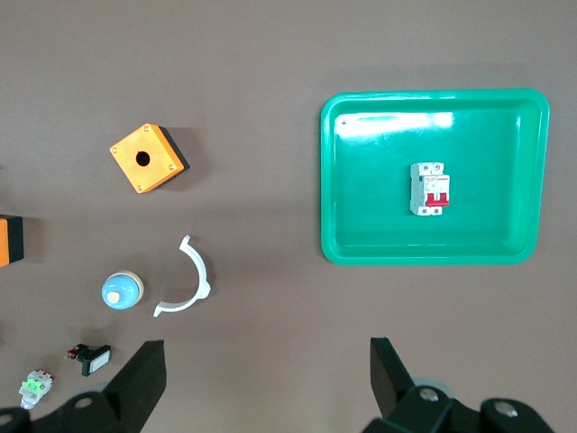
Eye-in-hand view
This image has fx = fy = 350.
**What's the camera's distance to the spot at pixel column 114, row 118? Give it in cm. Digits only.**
56

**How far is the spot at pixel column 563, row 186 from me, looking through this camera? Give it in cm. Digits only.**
55

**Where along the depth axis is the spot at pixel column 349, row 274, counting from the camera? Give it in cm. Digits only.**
59

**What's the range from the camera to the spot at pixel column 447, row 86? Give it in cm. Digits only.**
53

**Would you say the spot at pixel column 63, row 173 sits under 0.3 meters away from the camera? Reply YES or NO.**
NO

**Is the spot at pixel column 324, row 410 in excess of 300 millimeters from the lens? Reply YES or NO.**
YES

